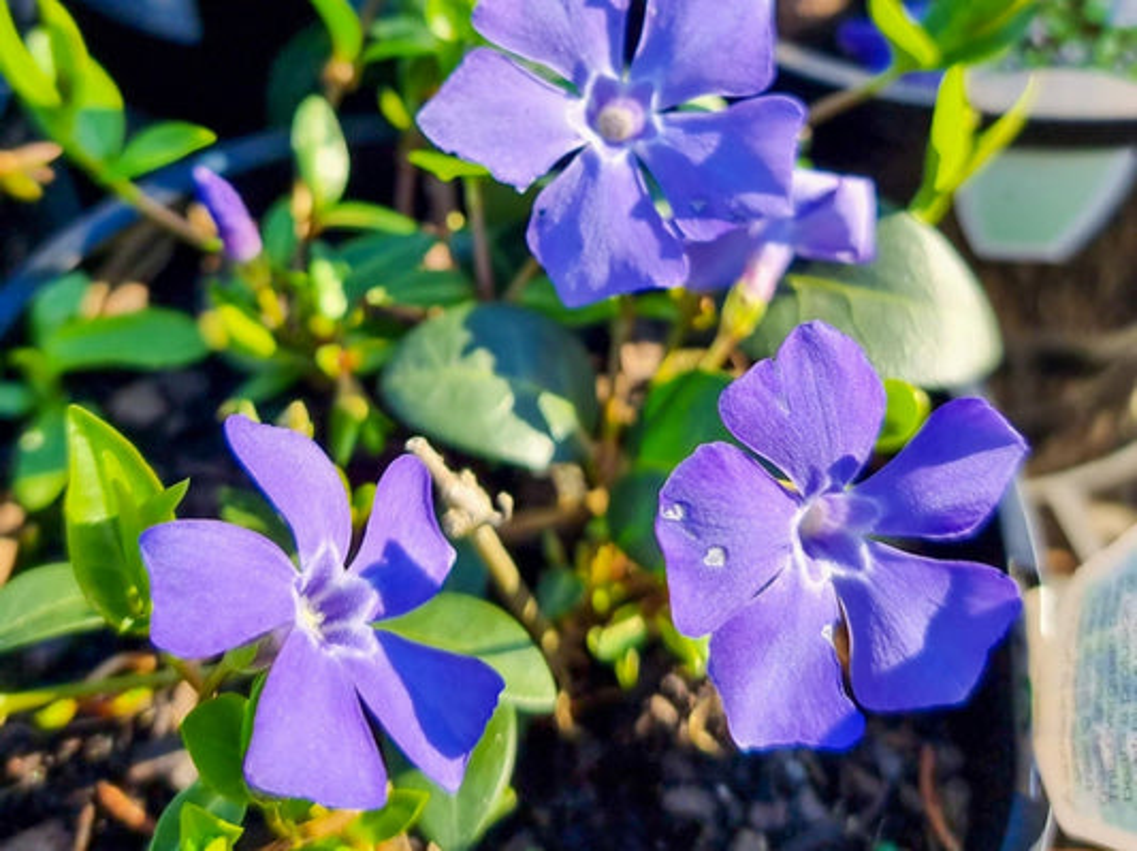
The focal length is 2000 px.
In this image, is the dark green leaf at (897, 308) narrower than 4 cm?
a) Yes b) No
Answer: a)
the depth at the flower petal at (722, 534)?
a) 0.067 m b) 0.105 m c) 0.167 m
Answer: c)
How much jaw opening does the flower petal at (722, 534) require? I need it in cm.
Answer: 1.6 cm.
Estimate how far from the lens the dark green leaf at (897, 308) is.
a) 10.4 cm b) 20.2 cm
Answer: b)
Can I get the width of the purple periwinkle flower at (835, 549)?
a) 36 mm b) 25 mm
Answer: a)
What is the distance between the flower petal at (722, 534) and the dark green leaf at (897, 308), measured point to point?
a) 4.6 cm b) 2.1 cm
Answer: a)
